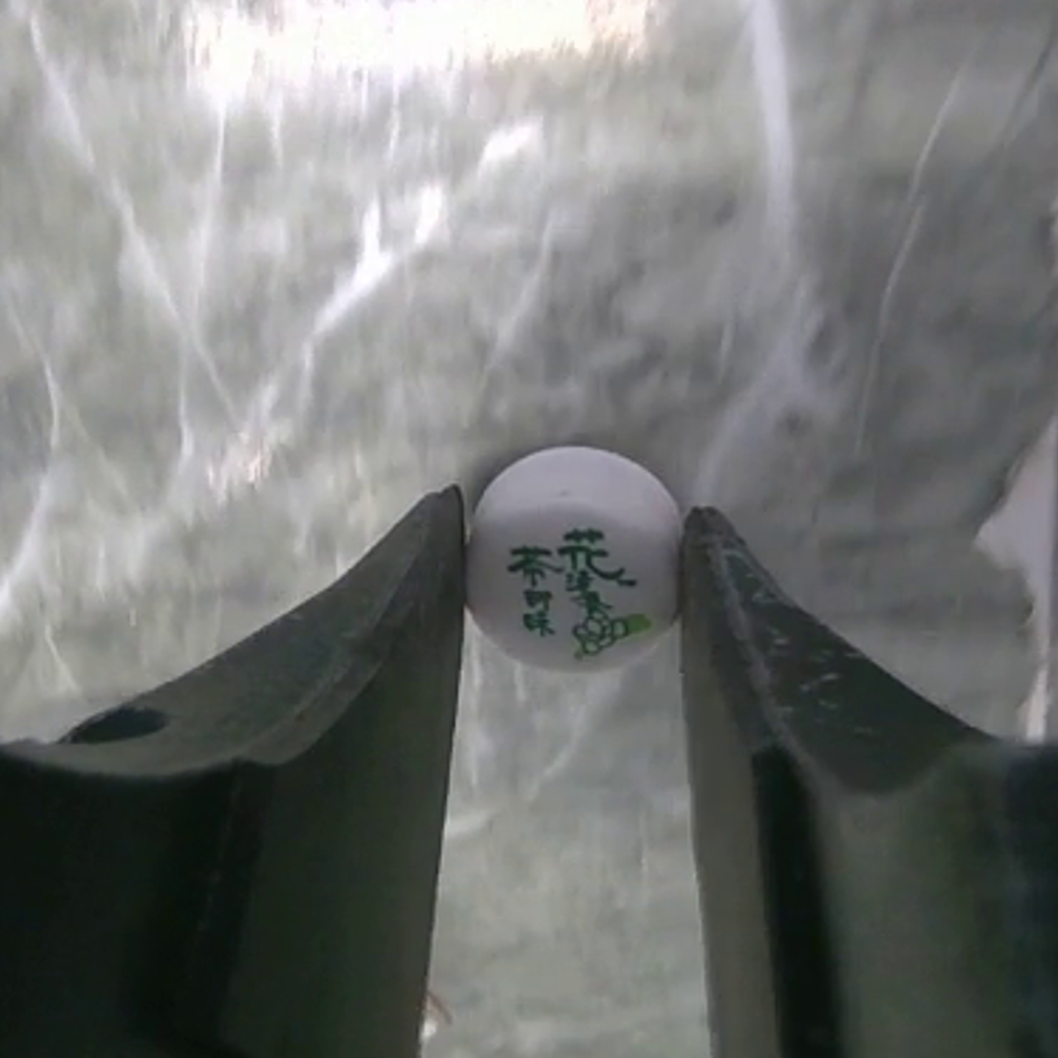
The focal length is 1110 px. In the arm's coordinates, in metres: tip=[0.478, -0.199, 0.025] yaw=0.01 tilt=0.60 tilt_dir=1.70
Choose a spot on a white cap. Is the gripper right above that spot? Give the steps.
White cap: pixel (578, 530)
Where the gripper would land: (583, 526)
Offset right in the picture: about 0.001 m
Offset up in the picture: about 0.002 m
Picture right, in the arm's axes = (cos(yaw), sin(yaw)) = (cos(0.01), sin(0.01)) = (1.000, 0.010)
Picture up, in the arm's axes = (-sin(yaw), cos(yaw)) = (-0.010, 1.000)
Move = offset right * picture right + offset up * picture up = 0.001 * (1.000, 0.010) + 0.002 * (-0.010, 1.000) = (0.001, 0.002) m
New position = tip + move = (0.478, -0.199) + (0.001, 0.002) = (0.479, -0.197) m
Length of the move = sqrt(0.001^2 + 0.002^2) = 0.002 m
Lined up (within 0.02 m)? 0.002 < 0.02, so yes
